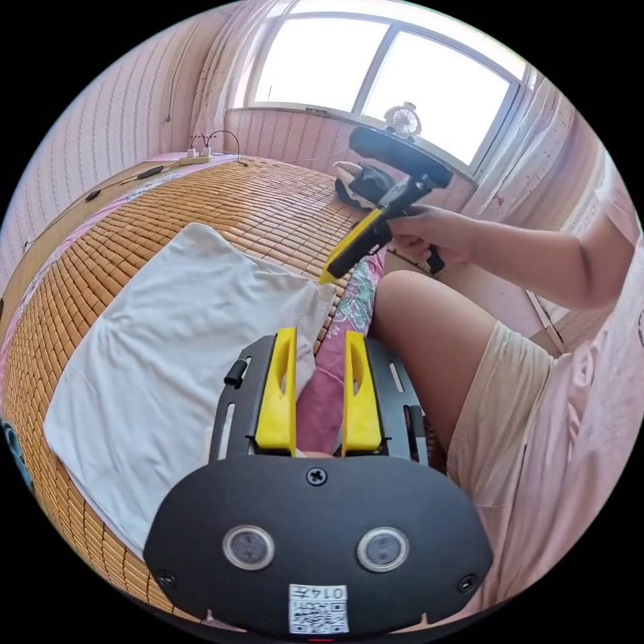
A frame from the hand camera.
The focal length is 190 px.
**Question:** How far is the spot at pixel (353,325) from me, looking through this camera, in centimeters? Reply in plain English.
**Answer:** It's about 32.5 cm away.

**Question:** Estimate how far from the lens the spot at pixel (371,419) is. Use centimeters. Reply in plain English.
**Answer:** Depth: 6.8 cm.

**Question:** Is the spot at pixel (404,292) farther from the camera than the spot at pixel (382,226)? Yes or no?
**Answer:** yes

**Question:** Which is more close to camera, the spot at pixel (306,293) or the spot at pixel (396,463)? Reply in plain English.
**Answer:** Pretty sure it's the spot at pixel (396,463).

